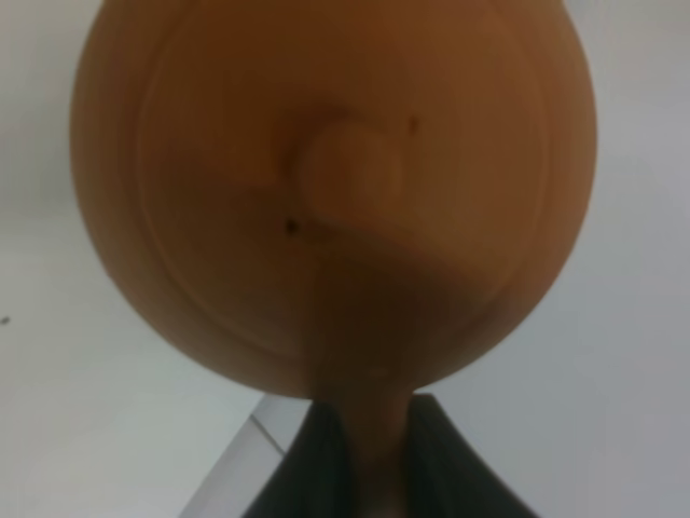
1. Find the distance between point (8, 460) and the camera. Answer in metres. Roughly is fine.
0.26 metres
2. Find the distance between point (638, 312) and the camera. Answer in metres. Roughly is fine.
0.41 metres
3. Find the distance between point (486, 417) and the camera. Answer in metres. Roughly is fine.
0.45 metres
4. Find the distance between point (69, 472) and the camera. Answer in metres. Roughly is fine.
0.30 metres
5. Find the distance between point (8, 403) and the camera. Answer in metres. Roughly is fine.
0.24 metres
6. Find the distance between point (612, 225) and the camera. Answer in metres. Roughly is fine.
0.41 metres
